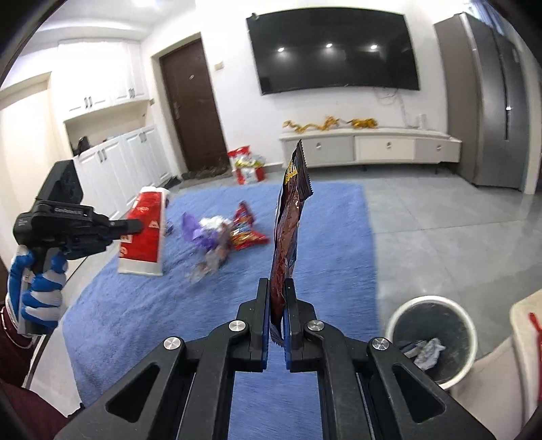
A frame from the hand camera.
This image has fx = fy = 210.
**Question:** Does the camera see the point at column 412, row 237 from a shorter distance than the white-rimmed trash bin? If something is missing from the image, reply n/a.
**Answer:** No

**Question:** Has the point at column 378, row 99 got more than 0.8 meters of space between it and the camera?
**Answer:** Yes

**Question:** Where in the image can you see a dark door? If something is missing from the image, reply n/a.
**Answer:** column 193, row 105

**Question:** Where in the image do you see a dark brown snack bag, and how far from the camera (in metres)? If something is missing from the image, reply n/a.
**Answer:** column 288, row 230, 0.10 meters

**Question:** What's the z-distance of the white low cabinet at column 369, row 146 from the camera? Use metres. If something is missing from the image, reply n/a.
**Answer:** About 1.56 meters

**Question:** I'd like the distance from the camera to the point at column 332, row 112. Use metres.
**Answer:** About 1.68 meters

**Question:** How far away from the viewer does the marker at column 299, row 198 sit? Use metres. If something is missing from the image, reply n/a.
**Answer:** n/a

